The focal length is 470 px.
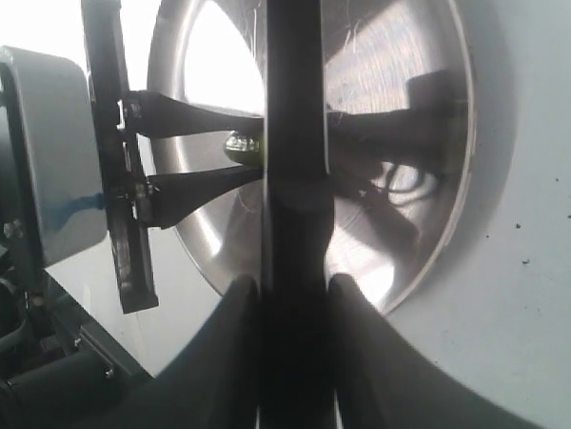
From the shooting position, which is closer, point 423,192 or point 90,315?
point 423,192

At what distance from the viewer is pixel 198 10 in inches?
12.82

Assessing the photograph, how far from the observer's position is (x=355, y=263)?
267mm

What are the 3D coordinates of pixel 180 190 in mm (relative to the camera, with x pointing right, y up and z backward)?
(-52, 12, -231)

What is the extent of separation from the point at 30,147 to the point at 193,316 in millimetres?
248

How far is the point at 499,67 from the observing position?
0.196m

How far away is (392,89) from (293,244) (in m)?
0.155

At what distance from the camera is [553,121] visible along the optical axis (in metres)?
0.185

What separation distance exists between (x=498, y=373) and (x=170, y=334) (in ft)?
0.971

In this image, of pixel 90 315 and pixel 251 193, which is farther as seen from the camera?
pixel 90 315

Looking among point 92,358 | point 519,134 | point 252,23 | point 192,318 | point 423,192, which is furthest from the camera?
point 92,358

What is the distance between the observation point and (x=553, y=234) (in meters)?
0.193

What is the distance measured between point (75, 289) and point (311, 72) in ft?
1.841

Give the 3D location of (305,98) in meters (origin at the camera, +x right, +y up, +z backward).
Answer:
(0.005, 0.027, -0.108)

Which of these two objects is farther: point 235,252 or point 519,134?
point 235,252

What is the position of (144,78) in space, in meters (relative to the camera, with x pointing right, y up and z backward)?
(-0.120, 0.115, -0.394)

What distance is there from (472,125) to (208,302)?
0.825ft

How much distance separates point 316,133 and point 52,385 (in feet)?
1.568

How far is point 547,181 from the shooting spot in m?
0.191

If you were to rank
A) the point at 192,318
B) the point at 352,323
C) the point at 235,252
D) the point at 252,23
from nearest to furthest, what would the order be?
1. the point at 352,323
2. the point at 252,23
3. the point at 235,252
4. the point at 192,318

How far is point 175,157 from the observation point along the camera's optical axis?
1.209ft

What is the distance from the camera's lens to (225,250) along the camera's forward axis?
34.9 centimetres

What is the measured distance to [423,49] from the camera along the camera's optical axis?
21.7 cm
